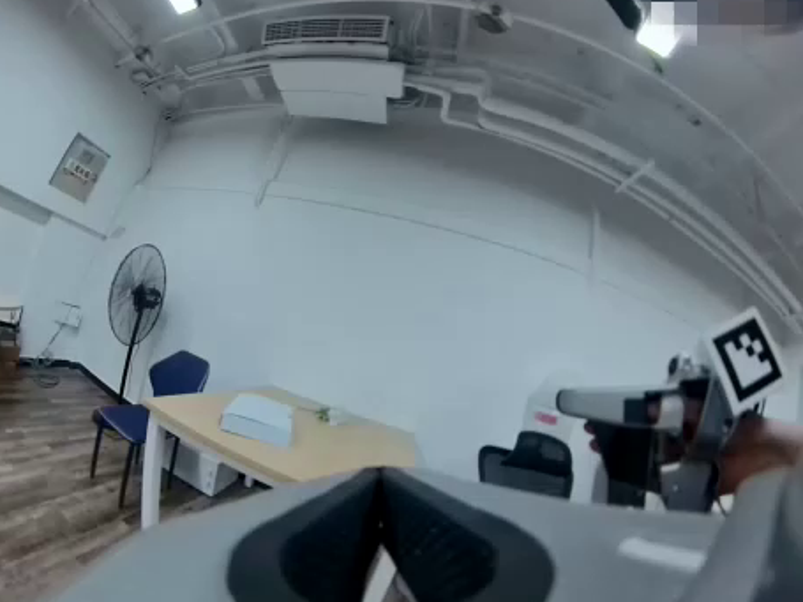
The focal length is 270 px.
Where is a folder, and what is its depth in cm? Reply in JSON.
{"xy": [256, 415], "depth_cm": 94.4}
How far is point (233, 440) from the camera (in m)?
0.85
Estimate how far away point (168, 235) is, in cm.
224.4
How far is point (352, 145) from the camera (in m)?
2.16
